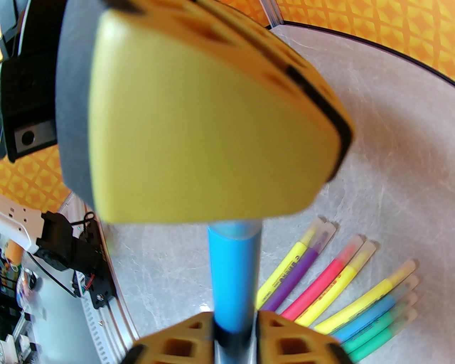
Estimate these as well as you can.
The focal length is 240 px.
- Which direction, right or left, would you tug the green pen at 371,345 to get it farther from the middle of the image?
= right
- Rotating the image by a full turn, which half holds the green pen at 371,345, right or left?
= right
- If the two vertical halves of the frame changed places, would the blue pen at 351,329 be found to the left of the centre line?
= yes
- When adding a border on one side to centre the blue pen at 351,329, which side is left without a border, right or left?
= left
